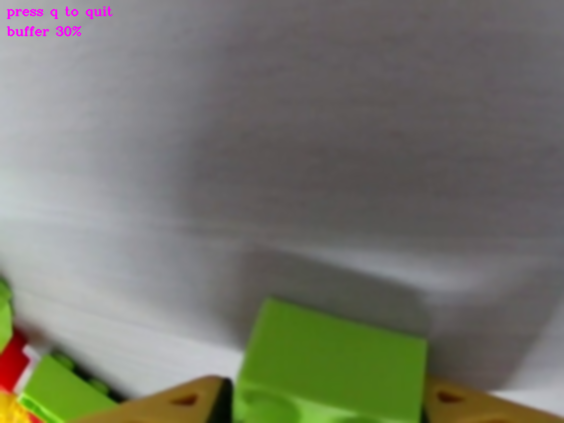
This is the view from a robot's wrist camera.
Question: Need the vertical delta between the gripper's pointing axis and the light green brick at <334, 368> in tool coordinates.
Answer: up: 2.2 centimetres

